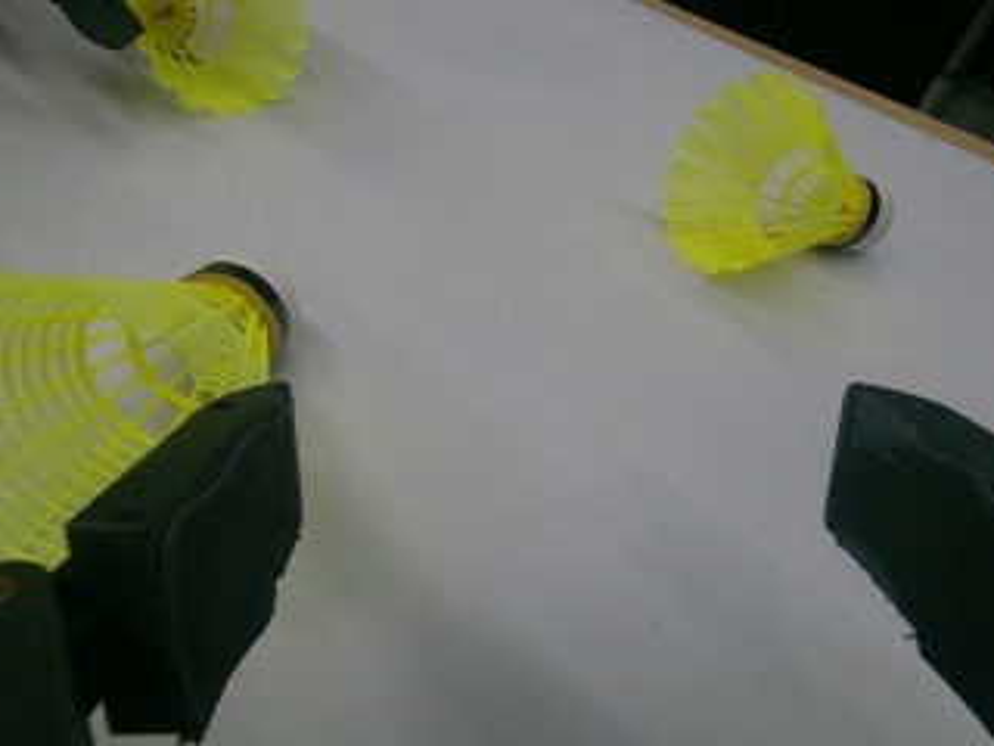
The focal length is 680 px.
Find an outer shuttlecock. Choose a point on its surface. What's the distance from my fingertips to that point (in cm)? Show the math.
Where the fingertips would meet: pixel (558, 412), depth ≈ 11.2 cm
Outer shuttlecock: pixel (768, 197), depth ≈ 24.9 cm
Forward = object depth − fingertip depth = 24.9 − 11.2 = 13.7 cm
Right of the fingertips ≈ 8.9 cm
Down from the fingertips ≈ -7.1 cm
Distance = √(forward² + right² + down²) = √(13.7² + 8.9² + (-7.1)²) = 17.8 cm
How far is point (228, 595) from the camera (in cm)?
7.1
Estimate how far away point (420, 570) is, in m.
0.138
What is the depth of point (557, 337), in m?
0.195
